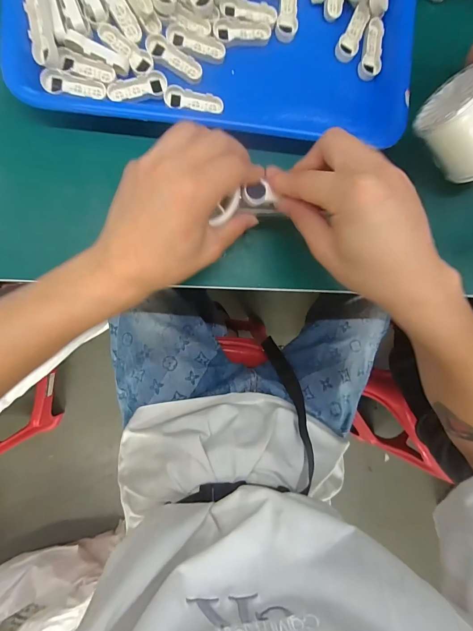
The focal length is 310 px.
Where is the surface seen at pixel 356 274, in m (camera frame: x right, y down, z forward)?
(0.076, -0.026, 0.199)

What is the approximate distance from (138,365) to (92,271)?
0.28m

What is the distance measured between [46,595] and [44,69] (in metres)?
1.17

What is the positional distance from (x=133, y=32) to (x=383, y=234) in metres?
0.27

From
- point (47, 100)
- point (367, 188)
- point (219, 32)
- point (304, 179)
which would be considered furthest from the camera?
point (219, 32)

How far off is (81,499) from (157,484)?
0.91 metres

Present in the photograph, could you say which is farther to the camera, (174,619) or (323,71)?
(323,71)

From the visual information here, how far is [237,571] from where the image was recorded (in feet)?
0.86

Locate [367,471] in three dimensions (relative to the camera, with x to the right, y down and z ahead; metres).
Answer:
(0.460, 0.548, 1.103)

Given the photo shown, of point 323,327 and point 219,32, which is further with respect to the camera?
point 323,327

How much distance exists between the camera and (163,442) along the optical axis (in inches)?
16.21

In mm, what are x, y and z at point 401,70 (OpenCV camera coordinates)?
(149, -221, 283)

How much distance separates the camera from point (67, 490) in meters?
1.05

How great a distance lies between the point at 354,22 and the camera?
0.941 feet

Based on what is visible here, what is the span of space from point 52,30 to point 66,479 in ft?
3.83

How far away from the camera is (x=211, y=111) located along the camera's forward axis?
0.28 meters

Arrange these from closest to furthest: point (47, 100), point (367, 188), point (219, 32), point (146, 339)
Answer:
point (367, 188)
point (47, 100)
point (219, 32)
point (146, 339)

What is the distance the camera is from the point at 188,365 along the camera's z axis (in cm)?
47.0

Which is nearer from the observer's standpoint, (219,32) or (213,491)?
(219,32)

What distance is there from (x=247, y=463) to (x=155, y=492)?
124mm

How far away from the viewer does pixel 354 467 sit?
1.11 metres

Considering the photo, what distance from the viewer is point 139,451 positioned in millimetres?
426

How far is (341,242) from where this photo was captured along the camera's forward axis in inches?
7.84
